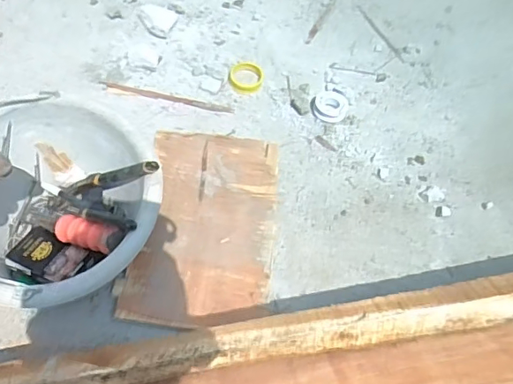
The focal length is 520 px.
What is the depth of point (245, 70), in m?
0.86
